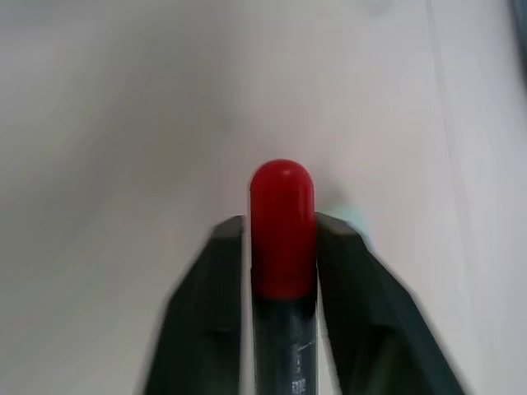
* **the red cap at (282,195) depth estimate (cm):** 8.2
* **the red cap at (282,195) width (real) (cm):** 1.7
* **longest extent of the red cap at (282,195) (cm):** 3.7
